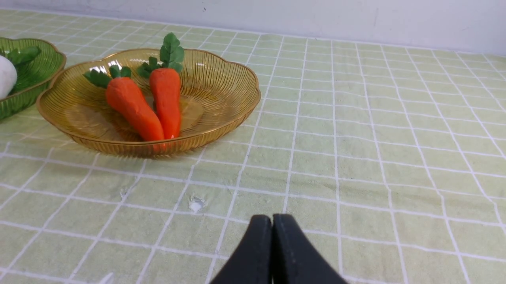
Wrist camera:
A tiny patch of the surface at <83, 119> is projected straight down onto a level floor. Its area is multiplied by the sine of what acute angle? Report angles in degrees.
66 deg
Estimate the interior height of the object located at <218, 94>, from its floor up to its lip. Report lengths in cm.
4 centimeters
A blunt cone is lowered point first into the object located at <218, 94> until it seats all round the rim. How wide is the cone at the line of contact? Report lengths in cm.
23 centimeters
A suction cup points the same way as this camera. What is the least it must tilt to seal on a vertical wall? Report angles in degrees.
34 deg
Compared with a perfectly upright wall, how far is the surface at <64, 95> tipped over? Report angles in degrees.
42 deg
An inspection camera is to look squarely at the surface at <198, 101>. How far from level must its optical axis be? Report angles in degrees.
88 deg
